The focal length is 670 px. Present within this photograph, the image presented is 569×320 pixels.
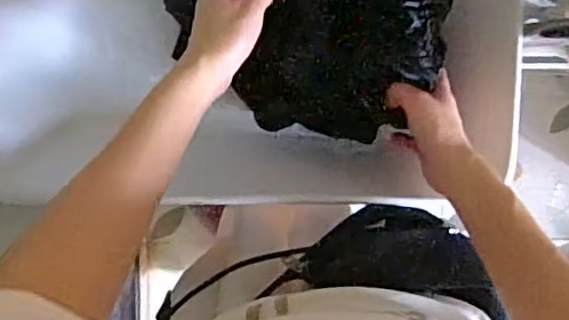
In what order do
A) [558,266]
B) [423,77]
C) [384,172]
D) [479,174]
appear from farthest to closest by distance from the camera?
[384,172], [423,77], [479,174], [558,266]

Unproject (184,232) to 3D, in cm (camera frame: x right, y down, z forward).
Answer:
(-17.5, 12.8, 121.6)

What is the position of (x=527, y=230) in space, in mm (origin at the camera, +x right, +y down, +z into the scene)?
(160, 47, 429)

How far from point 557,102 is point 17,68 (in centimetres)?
94.1

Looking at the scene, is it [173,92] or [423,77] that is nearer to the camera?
[173,92]

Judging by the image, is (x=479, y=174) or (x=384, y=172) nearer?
(x=479, y=174)

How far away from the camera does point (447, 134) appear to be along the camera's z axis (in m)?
0.481

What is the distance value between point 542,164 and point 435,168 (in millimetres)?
828

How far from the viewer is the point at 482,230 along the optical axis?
1.497ft

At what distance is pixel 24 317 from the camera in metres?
0.321

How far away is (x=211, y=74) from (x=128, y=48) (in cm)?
22.9

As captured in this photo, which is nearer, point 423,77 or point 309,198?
point 423,77

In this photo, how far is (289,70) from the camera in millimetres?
595

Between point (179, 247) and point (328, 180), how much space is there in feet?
2.113

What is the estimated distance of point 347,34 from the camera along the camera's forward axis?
0.584 metres

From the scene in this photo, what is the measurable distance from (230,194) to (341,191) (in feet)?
0.339

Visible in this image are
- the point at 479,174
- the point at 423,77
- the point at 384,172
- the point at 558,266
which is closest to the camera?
the point at 558,266

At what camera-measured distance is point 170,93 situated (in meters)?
0.427

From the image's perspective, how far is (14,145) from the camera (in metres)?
0.574

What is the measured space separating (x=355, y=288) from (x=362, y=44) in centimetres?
21.0

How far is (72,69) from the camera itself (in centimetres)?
61.7

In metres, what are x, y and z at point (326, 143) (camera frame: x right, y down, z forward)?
(0.040, -0.016, 0.623)

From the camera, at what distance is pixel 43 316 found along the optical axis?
32.5 centimetres
